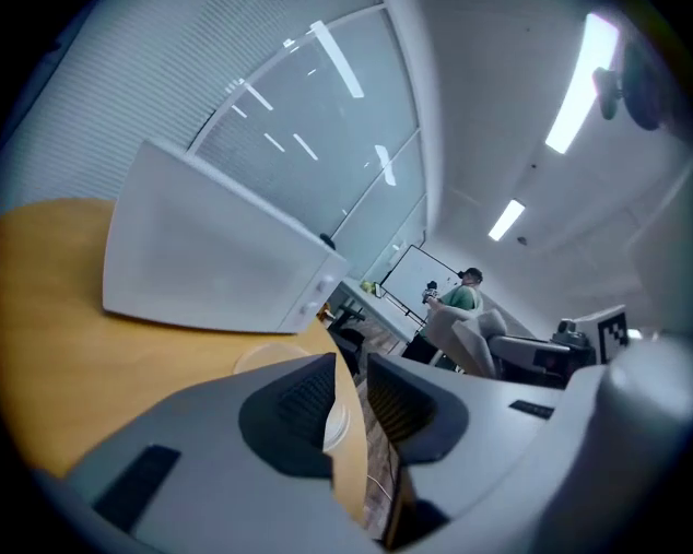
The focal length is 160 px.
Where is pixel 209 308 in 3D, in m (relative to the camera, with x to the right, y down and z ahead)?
(-0.242, 0.056, 0.241)

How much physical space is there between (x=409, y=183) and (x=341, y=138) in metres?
1.17

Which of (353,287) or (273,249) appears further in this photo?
(353,287)

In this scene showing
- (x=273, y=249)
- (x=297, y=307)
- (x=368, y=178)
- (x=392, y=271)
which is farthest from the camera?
(x=392, y=271)

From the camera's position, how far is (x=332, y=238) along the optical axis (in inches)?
54.23

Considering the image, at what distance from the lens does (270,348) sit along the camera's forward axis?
34.7 centimetres

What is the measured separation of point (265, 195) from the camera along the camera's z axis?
765 millimetres

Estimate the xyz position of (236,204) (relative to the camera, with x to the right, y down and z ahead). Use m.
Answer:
(-0.149, -0.098, 0.190)

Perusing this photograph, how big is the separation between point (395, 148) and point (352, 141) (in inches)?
20.78

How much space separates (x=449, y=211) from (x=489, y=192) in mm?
1204

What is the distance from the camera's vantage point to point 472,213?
314.6 cm

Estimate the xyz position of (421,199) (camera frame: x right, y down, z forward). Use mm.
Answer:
(1109, -1154, 2189)

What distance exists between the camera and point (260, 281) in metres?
0.29

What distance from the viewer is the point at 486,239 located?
3216 mm

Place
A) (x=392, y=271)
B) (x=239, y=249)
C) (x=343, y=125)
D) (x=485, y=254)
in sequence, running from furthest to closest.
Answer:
(x=485, y=254) > (x=392, y=271) > (x=343, y=125) > (x=239, y=249)

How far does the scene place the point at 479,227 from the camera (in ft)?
10.84

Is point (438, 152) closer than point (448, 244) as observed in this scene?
Yes

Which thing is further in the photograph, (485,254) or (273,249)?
(485,254)

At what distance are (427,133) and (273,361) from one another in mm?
2210

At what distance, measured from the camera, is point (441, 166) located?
1976mm

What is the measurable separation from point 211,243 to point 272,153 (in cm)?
73.8

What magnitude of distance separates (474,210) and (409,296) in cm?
273.2

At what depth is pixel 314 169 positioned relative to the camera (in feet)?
2.84
